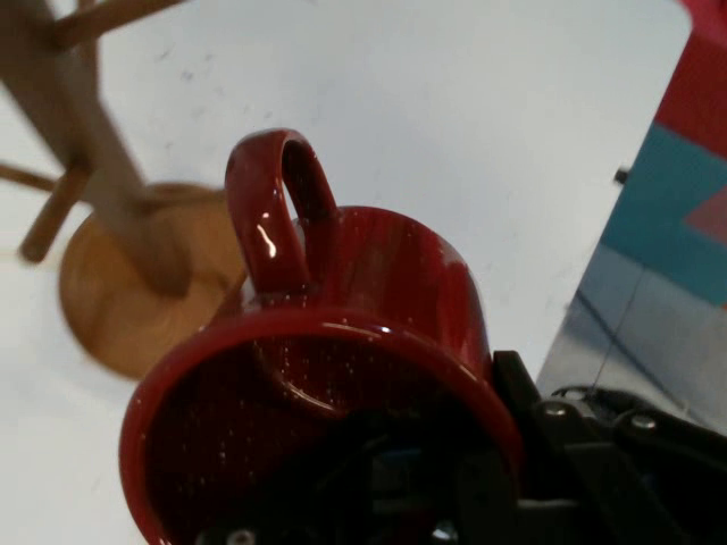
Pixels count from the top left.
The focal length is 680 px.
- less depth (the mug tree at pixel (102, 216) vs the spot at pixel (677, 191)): the mug tree at pixel (102, 216)
